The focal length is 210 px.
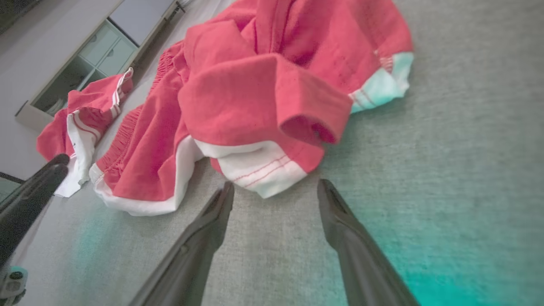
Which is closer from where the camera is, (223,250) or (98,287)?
(223,250)

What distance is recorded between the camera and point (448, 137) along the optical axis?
0.288 ft

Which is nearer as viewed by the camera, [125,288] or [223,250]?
[223,250]

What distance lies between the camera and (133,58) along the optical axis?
1.944 m

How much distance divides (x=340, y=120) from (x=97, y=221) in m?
0.275

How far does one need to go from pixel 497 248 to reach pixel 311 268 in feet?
0.223

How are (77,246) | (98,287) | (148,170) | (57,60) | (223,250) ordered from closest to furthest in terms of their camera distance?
(223,250) → (148,170) → (98,287) → (77,246) → (57,60)

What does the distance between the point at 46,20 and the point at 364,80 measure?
2.790m

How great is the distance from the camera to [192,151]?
0.151 m

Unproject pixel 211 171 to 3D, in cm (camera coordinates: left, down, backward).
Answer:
(4.5, 0.1, -15.5)

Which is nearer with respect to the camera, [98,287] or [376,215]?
[376,215]

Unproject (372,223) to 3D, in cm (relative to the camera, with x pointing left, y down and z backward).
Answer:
(-4.3, 2.3, -9.0)

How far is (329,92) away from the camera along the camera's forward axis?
87 mm

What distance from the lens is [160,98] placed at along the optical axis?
0.563 feet

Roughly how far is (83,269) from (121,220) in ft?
0.246

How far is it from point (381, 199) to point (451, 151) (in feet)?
0.113

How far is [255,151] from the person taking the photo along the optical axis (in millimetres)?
118

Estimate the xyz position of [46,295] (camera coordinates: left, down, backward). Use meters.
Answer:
(0.286, 0.159, -0.246)

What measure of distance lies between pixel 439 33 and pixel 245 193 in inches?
5.59

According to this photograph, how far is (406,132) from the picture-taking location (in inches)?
3.82

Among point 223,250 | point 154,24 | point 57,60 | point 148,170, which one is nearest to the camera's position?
point 223,250

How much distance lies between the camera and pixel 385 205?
0.090m

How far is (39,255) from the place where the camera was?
30.8 centimetres
